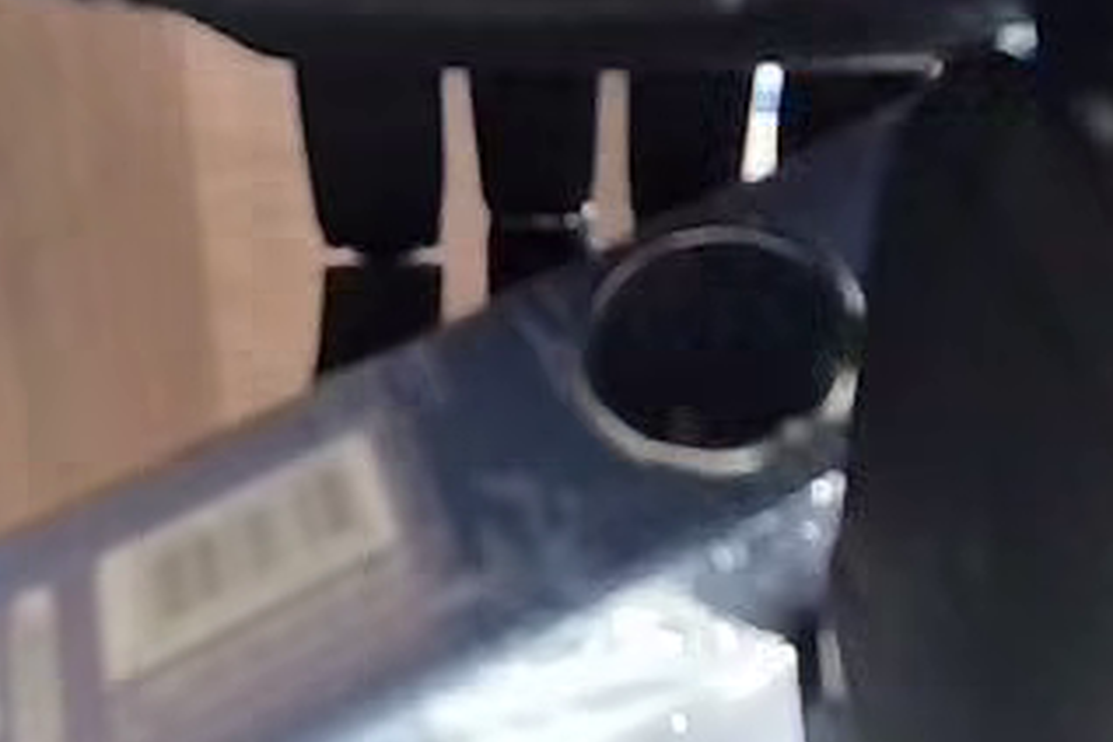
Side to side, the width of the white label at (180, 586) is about 1.0 centimetres.
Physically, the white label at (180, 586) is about 2.4 centimetres in length.
